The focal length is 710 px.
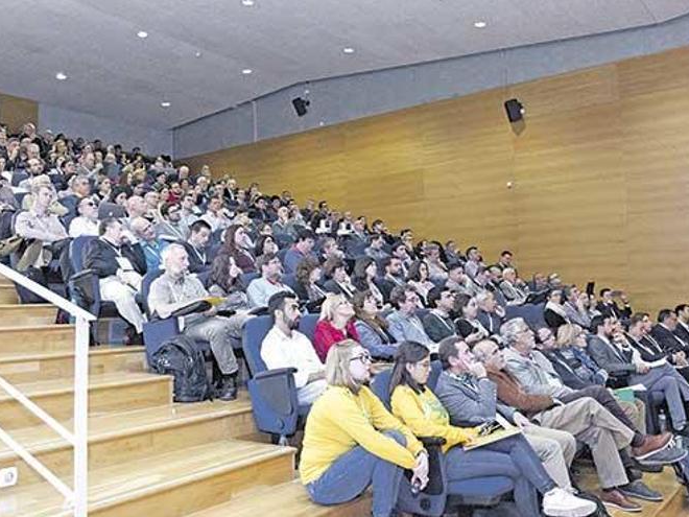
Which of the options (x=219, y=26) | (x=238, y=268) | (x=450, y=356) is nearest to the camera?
(x=450, y=356)

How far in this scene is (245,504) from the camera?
2.68m

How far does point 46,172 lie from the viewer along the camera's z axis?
22.3ft

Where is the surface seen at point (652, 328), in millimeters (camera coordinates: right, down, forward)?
(2979, 676, 6893)

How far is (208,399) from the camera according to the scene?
11.6 ft

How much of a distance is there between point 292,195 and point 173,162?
266 centimetres

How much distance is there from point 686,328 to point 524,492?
195 inches

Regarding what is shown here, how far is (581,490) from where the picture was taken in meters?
3.61

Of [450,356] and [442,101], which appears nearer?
[450,356]

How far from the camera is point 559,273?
8.55m

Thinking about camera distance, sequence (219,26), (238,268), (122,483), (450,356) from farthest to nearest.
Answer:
(219,26) > (238,268) > (450,356) > (122,483)

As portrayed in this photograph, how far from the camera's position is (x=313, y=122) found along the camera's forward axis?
35.2 feet

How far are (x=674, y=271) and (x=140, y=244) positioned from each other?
19.3ft

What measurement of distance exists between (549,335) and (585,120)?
14.7ft

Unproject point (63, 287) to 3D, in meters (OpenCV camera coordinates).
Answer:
(-1.70, 0.18, 4.29)

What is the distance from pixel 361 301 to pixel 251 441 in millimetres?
1505

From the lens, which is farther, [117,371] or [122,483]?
[117,371]

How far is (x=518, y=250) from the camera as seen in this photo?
29.1 feet

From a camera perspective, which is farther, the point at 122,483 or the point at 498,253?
the point at 498,253

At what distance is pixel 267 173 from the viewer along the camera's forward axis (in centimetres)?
1137

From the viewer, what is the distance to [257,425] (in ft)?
10.8

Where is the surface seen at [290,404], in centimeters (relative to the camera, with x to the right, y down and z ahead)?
(-24, 65, 314)

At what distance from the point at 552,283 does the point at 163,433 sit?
5.92m
